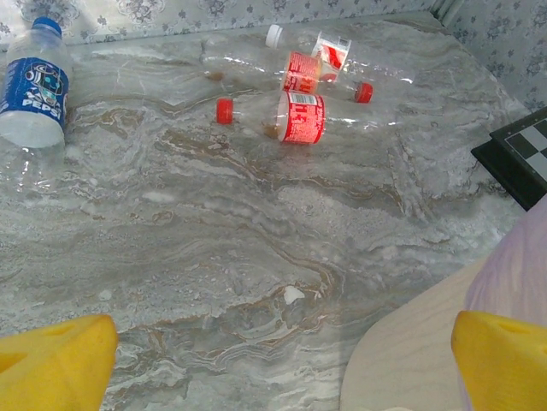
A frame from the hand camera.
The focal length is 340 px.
(1) Give the depth of pixel (345,303) relative to the camera. Report lengths in meters. Tell me briefly.
Solution: Roughly 0.355 m from the viewpoint.
(2) Give the depth of the table near (214,231) relative to the camera. Report lengths in meters. Tell me briefly.
Solution: Roughly 0.363 m from the viewpoint.
(3) Give the depth of pixel (408,286) relative to the camera. Report lengths in meters. Tell me briefly.
Solution: Roughly 0.381 m from the viewpoint.
(4) Give the depth of pixel (196,80) relative to the camera. Report lengths in meters. Tell me briefly.
Solution: Roughly 0.471 m from the viewpoint.
(5) Give the depth of pixel (475,178) relative to the camera. Report lengths in meters. Tell me briefly.
Solution: Roughly 0.495 m from the viewpoint.
(6) Give the depth of pixel (363,279) relative to the camera. Report lengths in meters. Tell me briefly.
Solution: Roughly 0.373 m from the viewpoint.
